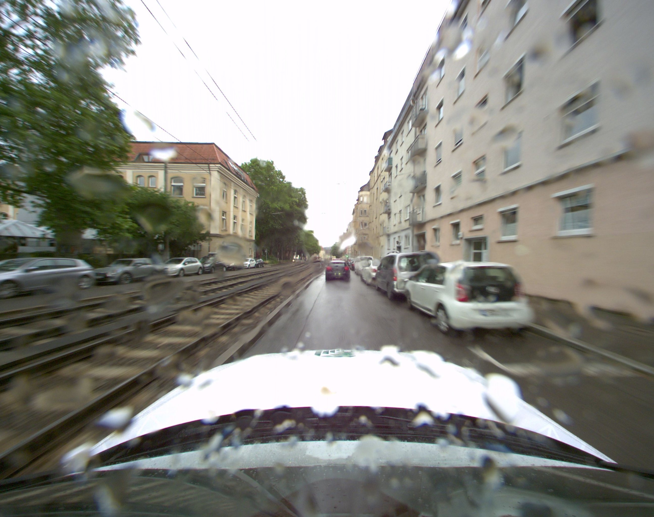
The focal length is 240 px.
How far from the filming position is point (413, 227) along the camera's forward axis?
2132cm

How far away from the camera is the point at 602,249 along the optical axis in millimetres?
6258

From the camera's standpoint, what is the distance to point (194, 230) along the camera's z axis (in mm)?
22627

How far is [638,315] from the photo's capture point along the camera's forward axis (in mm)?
5471

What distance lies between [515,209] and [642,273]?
14.8 feet

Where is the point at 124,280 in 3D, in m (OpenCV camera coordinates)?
(-11.53, 1.26, 13.58)

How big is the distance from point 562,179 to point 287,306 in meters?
9.19

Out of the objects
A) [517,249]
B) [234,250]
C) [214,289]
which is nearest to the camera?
[517,249]

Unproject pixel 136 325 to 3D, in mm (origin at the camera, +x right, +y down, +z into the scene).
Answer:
(-4287, 1477, 5375)

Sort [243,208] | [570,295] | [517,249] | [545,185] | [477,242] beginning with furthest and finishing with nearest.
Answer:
[243,208], [477,242], [517,249], [545,185], [570,295]

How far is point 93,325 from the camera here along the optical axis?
17.9ft

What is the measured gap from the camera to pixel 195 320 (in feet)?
19.7

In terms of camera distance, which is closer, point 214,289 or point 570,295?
point 570,295

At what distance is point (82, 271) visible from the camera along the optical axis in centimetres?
1120

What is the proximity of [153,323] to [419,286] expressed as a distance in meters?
6.49

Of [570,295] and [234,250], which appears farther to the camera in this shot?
[234,250]

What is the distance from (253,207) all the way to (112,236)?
33235 millimetres

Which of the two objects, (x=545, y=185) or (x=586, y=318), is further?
(x=545, y=185)

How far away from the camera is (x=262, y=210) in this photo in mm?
59654

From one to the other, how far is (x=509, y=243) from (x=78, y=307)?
14.2m

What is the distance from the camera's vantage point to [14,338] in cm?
414

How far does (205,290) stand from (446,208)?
46.9ft

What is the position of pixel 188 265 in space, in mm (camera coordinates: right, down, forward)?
(-11349, 630, 19410)
